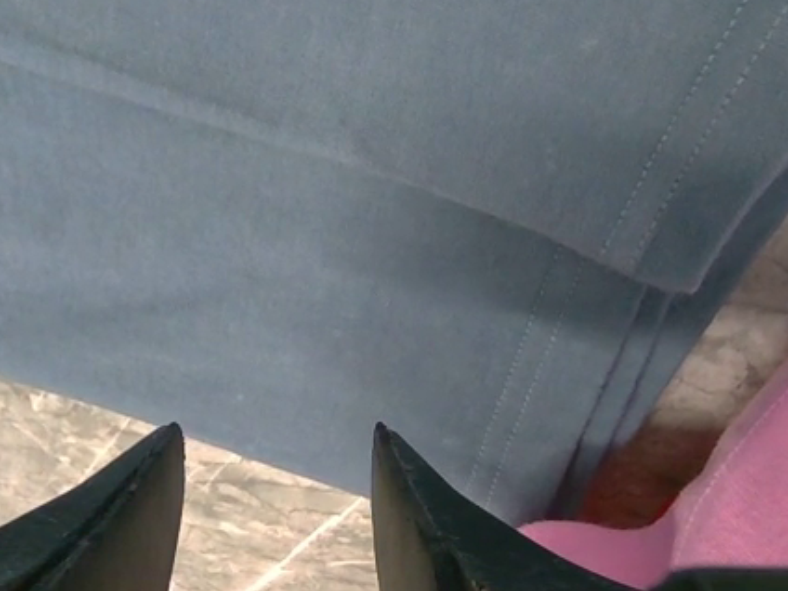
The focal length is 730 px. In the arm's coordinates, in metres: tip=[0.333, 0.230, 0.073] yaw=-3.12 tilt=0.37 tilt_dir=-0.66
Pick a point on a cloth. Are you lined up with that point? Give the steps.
Cloth: pixel (275, 181)
Spot straight below the gripper: (341, 304)
Gap right in the picture ≈ -0.017 m
Gap up in the picture ≈ 0.031 m
Picture right, in the arm's axes = (cos(yaw), sin(yaw)) = (cos(-3.12), sin(-3.12)) = (-1.000, -0.022)
Picture up, in the arm's axes = (-sin(yaw), cos(yaw)) = (0.022, -1.000)
Move = gap right × picture right + gap up × picture up = -0.017 × (-1.000, -0.022) + 0.031 × (0.022, -1.000) = (0.018, -0.031) m
Target = tip + move = (0.333, 0.230) + (0.018, -0.031) = (0.351, 0.199) m
Distance to move = √(0.018² + (-0.031)²) = 0.036 m
Lined up (within 0.02 m)? 0.036 ≥ 0.02, so no
